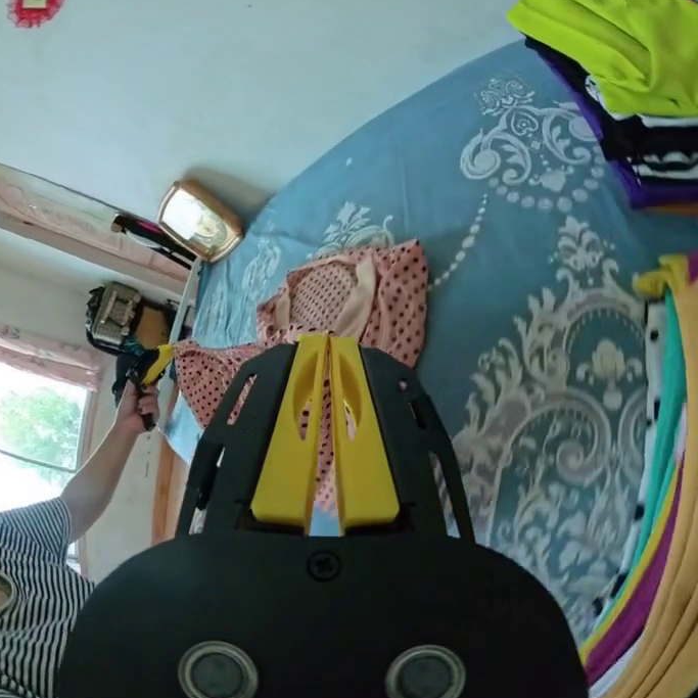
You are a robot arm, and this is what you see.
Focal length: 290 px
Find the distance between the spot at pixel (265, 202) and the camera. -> That's 43.7 in.
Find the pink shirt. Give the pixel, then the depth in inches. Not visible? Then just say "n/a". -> (363, 300), 19.9 in
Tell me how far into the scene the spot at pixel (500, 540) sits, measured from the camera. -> 9.8 in.
